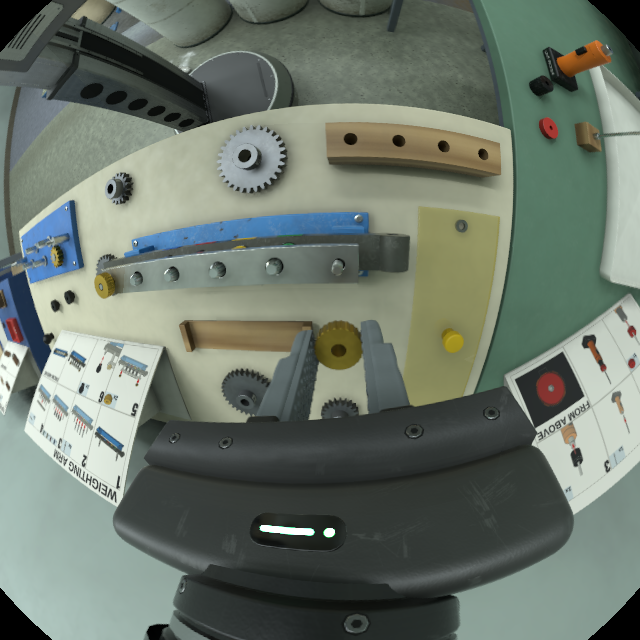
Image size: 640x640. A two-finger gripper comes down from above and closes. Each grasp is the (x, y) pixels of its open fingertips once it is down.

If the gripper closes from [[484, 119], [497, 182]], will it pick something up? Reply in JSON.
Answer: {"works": false, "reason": "off_balance"}

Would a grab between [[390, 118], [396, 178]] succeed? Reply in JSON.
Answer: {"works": true}

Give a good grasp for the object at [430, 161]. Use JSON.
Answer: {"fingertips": [[409, 117], [425, 184]]}

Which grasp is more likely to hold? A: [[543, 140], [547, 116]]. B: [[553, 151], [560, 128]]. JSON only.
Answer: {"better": "A", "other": "slips"}

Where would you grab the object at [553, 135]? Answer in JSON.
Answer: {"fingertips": [[538, 111], [553, 146]]}

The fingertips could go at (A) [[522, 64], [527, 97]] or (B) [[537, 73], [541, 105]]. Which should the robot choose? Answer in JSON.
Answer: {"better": "B", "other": "slips"}

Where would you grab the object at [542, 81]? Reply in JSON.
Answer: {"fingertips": [[528, 74], [546, 101]]}

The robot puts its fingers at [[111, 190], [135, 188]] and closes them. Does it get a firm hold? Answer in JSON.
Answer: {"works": true}

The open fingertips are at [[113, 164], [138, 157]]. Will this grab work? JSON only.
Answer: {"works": false, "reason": "misses"}

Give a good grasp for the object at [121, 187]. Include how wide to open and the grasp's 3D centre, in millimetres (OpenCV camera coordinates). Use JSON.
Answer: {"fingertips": [[120, 211], [125, 166]], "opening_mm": 74, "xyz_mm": [-315, -208, 273]}

